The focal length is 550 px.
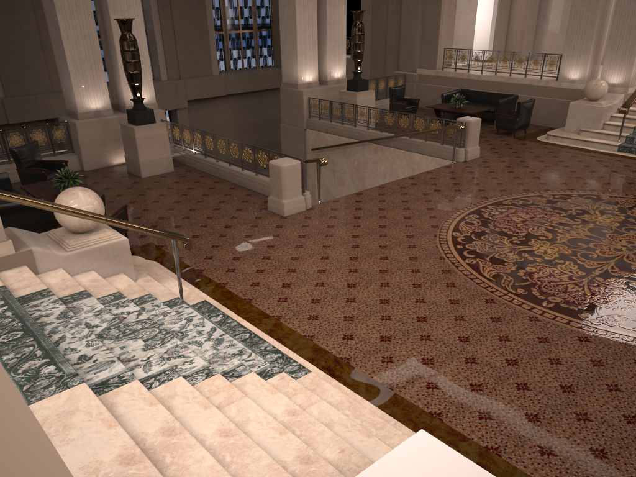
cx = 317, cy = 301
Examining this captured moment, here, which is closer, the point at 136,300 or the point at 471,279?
the point at 136,300

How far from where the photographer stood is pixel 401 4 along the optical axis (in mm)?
16888

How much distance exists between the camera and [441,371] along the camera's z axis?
5.04 meters

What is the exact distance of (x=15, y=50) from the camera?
51.4 ft

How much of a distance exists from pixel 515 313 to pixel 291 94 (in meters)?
10.8

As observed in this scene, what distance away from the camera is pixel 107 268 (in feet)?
19.1

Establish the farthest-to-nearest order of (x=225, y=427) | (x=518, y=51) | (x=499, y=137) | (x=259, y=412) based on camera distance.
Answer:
(x=518, y=51)
(x=499, y=137)
(x=259, y=412)
(x=225, y=427)

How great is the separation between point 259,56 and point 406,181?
1406 cm

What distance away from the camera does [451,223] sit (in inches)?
329

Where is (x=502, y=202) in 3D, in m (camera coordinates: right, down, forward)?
(3.08, -1.65, 9.15)

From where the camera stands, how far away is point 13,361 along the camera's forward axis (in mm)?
3596

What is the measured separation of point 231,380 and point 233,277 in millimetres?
2774

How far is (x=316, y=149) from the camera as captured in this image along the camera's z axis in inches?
564

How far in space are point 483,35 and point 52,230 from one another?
18006mm

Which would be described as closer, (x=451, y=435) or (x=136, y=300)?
(x=451, y=435)

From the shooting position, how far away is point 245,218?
8693mm

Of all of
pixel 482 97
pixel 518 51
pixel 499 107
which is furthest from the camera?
pixel 518 51

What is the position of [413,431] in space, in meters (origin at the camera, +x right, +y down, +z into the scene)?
(0.76, 1.03, 4.34)

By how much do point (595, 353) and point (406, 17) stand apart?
48.3 ft

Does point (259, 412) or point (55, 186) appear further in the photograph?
point (55, 186)

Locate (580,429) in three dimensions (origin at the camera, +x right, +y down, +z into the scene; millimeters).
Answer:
(2076, 1014, 4328)

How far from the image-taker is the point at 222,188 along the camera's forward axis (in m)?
10.1

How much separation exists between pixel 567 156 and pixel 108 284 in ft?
33.2
